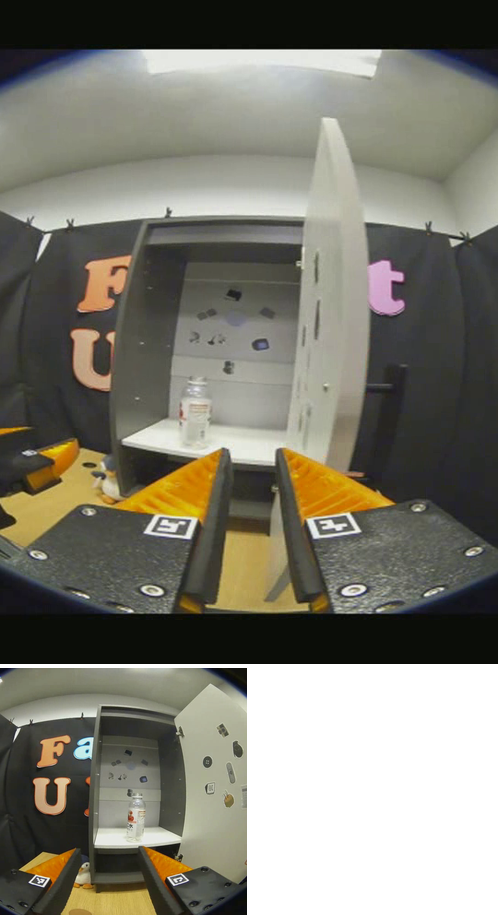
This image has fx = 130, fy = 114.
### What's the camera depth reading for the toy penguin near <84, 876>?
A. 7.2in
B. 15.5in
B.

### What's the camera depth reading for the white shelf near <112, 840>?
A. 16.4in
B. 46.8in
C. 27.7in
A.

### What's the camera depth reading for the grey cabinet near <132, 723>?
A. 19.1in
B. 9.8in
A.

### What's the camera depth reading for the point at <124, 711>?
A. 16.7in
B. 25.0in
A.

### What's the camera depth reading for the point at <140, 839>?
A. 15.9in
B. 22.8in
A.

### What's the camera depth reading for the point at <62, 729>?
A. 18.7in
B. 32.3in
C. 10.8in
B.

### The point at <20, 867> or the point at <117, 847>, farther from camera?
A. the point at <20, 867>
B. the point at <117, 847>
A.

